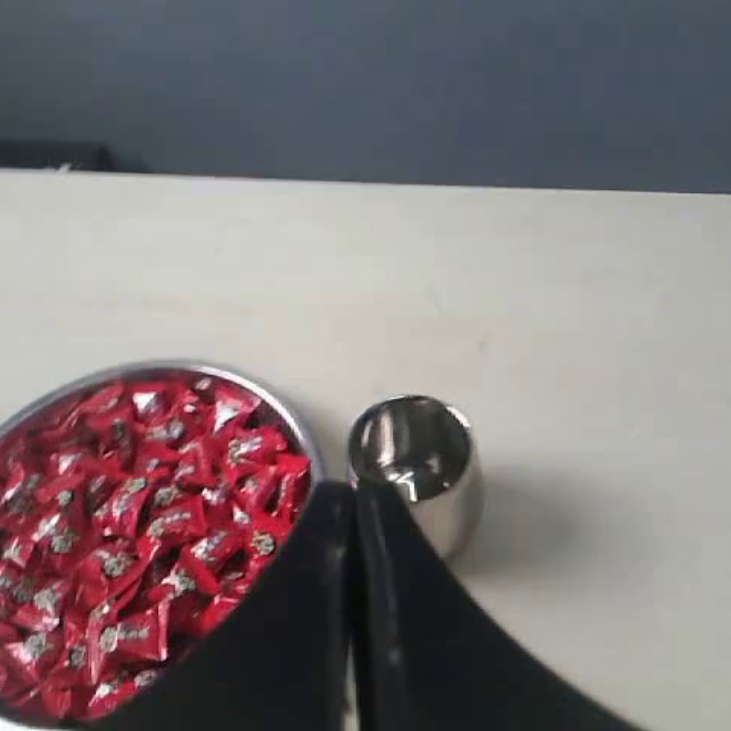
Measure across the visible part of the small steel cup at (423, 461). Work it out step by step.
Actual size ≈ 8.1 cm
Endpoints: (362, 412), (481, 508)
Apparent size = √((481 - 362)² + (508 - 412)²) = 153 px
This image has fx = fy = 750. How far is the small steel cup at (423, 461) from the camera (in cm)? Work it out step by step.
Distance = focal length × actual size / apparent size = 750 × 8.1 / 153 = 39.7 cm
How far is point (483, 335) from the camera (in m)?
0.528
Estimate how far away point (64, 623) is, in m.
0.405
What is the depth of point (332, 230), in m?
0.626
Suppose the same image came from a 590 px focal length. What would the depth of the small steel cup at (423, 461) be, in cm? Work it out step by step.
Distance = focal length × actual size / apparent size = 590 × 8.1 / 153 = 31.2 cm
